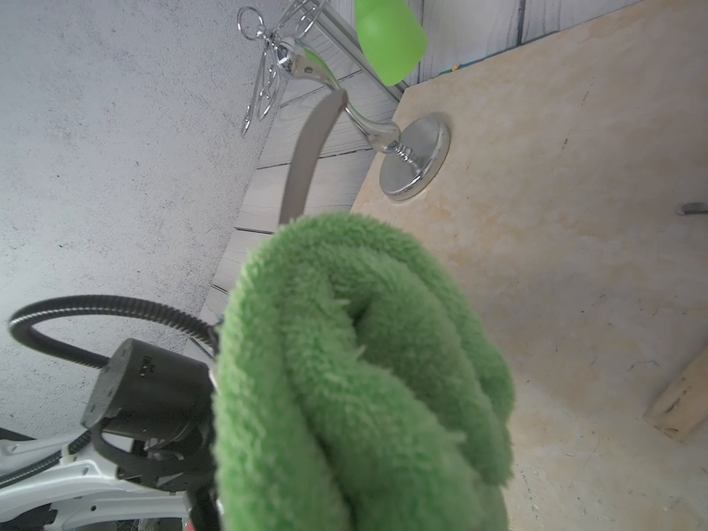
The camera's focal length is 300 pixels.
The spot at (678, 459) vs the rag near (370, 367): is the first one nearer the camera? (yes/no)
no
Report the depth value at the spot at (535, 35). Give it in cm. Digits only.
47.0
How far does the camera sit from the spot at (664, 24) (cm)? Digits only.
33.9
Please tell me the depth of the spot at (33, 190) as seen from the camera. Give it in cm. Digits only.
44.8
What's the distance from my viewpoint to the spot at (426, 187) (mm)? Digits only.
521
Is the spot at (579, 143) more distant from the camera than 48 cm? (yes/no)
no
